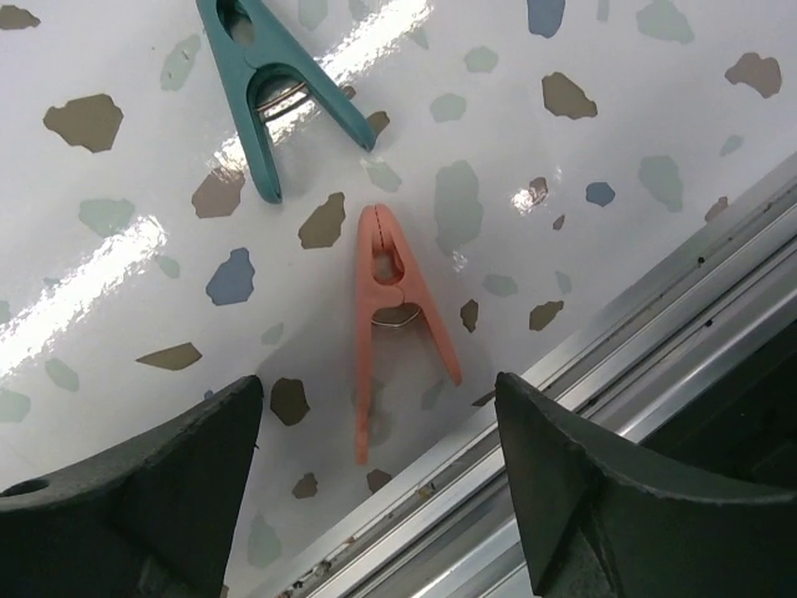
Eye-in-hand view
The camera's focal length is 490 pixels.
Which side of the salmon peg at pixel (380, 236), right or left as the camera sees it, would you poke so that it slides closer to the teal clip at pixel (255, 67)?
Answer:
right
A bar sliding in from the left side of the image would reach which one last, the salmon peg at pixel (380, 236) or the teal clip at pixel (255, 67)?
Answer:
the salmon peg
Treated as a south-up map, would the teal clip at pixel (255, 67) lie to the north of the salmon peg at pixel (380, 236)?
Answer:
no
